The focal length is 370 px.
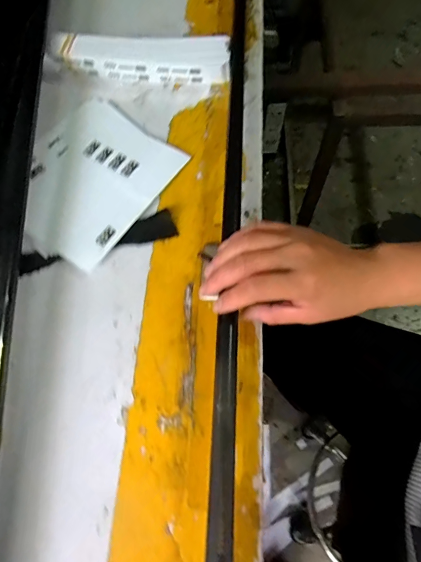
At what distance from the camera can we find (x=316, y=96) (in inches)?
44.21

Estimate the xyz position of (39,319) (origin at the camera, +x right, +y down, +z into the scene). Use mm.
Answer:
(-162, 37, 352)

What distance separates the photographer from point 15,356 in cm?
33.5

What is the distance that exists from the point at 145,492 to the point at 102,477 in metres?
0.04

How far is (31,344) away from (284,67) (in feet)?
3.69

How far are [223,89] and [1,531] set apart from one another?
1.541 ft

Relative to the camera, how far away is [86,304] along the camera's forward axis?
0.35m

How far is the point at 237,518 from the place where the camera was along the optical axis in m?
0.28

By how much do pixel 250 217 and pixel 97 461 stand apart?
25.6 cm

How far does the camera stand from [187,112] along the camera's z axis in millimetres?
431

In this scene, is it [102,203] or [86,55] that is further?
[86,55]

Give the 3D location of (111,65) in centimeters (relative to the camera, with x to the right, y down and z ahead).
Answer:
(-11.7, -25.4, 44.0)

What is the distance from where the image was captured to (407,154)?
1.21 meters

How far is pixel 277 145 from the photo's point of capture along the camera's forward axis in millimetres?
1163

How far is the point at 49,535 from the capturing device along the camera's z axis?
278 millimetres

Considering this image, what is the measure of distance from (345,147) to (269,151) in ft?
0.82

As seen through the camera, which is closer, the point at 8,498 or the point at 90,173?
the point at 8,498

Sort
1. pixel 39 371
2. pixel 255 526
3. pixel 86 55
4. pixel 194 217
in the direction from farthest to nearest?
1. pixel 86 55
2. pixel 194 217
3. pixel 39 371
4. pixel 255 526

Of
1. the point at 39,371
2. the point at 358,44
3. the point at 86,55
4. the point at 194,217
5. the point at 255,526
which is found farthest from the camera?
the point at 358,44

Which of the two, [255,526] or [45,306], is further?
[45,306]

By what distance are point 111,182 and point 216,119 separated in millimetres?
141

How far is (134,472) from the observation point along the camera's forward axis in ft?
0.96

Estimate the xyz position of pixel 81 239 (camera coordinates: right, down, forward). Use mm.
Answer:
(-128, -41, 369)
